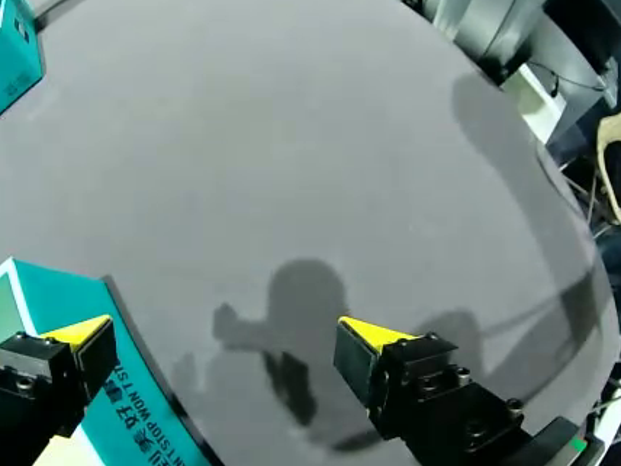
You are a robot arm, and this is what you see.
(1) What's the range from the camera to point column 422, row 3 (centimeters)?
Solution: About 69.3 cm
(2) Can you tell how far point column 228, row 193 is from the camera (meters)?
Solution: About 0.310 m
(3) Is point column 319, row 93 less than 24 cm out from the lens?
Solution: Nope
